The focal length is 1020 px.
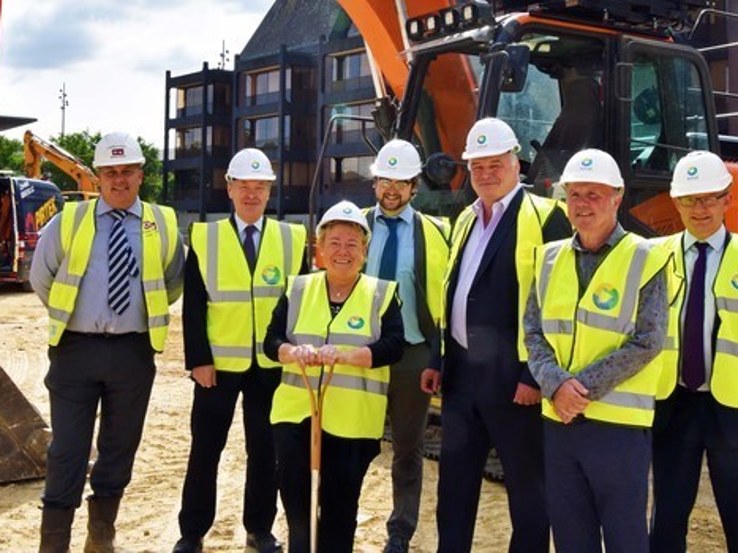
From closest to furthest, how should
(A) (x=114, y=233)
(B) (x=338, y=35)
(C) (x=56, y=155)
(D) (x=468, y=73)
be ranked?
(A) (x=114, y=233)
(D) (x=468, y=73)
(C) (x=56, y=155)
(B) (x=338, y=35)

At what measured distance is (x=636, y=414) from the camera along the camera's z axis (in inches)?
135

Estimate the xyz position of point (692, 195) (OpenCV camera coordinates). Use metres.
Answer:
(1.25, -0.32, 3.98)

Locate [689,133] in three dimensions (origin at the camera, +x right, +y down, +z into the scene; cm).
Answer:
(199, -89, 637)

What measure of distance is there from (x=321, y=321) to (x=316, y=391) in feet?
0.91

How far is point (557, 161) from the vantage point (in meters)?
6.08

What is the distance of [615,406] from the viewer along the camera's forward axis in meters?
3.43

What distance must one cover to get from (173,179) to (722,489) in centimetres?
5262

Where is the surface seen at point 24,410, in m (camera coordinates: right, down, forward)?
(-2.04, 0.79, 5.99)

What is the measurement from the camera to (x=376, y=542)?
16.7 ft

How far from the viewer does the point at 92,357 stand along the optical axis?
4544 mm

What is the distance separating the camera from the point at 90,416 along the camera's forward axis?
4.60 metres

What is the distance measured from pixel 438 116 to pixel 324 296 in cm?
284

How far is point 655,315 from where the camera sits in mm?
3432

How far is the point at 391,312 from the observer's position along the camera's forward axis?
4133mm

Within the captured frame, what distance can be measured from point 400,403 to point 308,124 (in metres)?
44.0

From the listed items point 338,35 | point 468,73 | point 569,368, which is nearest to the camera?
point 569,368

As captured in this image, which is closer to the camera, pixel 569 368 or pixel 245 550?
pixel 569 368

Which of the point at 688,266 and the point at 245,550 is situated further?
the point at 245,550

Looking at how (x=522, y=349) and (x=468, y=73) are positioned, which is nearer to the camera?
(x=522, y=349)

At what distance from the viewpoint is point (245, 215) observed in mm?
4752

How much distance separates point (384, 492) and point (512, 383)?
7.56 ft

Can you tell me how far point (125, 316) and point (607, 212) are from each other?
2234 millimetres
